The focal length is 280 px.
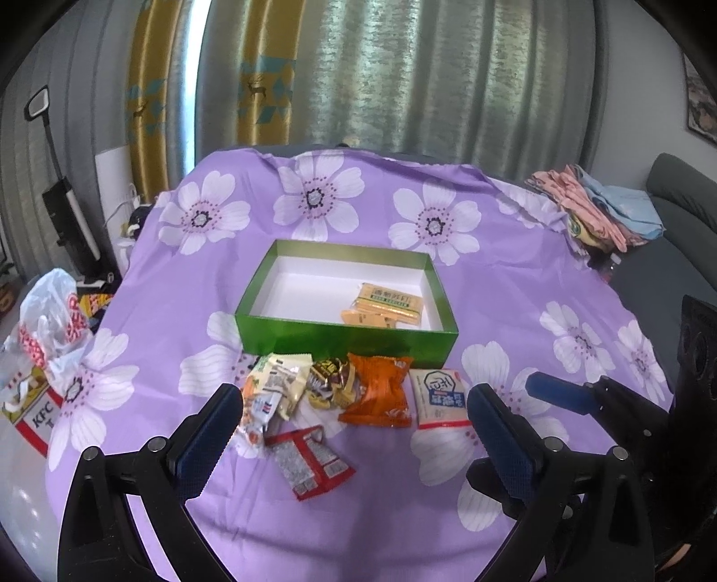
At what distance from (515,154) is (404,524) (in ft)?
4.451

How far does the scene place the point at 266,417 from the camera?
245mm

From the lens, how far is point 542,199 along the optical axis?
0.609 meters

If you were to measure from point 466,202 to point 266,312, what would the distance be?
0.543m

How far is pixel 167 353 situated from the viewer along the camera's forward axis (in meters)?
0.313

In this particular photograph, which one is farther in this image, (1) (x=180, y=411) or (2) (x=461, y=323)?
(2) (x=461, y=323)

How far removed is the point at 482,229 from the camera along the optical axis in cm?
62.6

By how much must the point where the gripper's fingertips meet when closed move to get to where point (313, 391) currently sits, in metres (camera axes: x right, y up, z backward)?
(-0.046, -0.057, -0.153)

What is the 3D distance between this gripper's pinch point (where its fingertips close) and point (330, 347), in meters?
0.201

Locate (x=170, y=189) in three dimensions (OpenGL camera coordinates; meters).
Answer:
(-0.769, 0.482, -0.880)

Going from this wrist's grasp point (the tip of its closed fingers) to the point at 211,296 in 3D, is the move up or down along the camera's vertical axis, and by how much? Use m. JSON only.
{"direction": "up", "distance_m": 0.051}

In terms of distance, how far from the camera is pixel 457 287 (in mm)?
513

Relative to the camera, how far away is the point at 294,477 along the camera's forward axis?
0.215 m

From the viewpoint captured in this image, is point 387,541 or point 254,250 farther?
point 254,250

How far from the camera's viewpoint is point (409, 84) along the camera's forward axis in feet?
2.528

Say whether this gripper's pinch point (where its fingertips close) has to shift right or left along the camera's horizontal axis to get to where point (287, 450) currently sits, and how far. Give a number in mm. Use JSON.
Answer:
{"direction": "left", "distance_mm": 67}

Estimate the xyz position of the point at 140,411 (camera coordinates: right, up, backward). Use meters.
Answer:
(-0.258, -0.126, -0.238)

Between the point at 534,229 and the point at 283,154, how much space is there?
66.5 cm

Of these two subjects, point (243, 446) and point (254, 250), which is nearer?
point (243, 446)

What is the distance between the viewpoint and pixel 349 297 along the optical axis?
1.513 ft

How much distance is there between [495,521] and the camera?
0.189m

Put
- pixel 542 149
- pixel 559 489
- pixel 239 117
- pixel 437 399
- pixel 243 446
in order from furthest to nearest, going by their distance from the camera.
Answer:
pixel 542 149 → pixel 239 117 → pixel 437 399 → pixel 243 446 → pixel 559 489

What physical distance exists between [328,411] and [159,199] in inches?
26.72

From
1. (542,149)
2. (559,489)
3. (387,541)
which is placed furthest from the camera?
(542,149)

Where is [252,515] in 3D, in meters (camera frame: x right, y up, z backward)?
(-0.095, -0.191, -0.185)

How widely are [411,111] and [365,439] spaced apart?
3.543 ft

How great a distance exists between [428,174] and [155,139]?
107.1cm
